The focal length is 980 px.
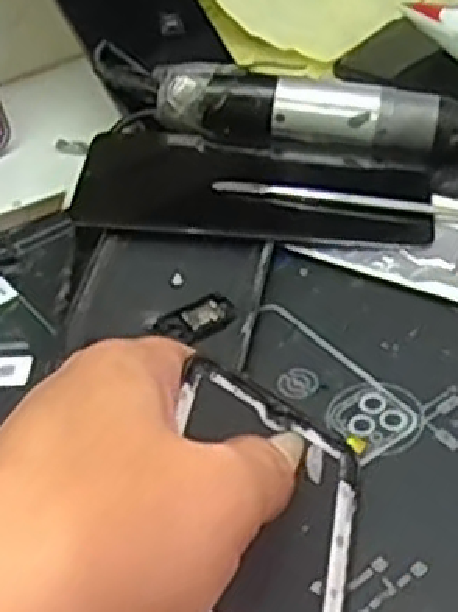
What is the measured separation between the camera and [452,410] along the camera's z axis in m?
0.373

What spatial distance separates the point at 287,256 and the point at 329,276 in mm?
22

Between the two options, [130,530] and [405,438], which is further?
[405,438]

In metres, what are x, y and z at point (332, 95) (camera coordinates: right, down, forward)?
(0.052, -0.105, 0.486)

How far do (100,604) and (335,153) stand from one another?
323mm

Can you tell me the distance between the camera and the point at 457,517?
1.101 feet

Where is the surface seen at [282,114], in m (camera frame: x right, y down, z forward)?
(0.027, -0.096, 0.487)

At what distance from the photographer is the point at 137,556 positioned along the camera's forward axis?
230mm

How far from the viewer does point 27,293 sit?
1.446 feet

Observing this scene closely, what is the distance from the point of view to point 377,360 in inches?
15.57

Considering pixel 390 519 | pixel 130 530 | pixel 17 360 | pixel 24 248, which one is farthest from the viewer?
pixel 24 248

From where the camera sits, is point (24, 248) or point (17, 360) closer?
point (17, 360)

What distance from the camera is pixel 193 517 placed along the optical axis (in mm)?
241

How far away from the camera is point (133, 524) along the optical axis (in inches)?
9.14

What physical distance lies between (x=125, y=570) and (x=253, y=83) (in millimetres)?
315

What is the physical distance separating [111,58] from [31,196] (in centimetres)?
8.6

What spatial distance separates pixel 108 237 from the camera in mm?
446

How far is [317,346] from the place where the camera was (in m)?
0.403

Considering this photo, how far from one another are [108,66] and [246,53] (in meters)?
0.115

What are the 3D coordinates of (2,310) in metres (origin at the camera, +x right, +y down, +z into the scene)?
(-0.100, 0.002, 0.432)

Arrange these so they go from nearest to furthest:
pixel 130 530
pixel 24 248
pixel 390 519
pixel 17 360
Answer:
pixel 130 530 < pixel 390 519 < pixel 17 360 < pixel 24 248

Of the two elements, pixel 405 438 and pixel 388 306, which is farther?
pixel 388 306

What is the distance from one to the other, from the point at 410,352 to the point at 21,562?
219 mm
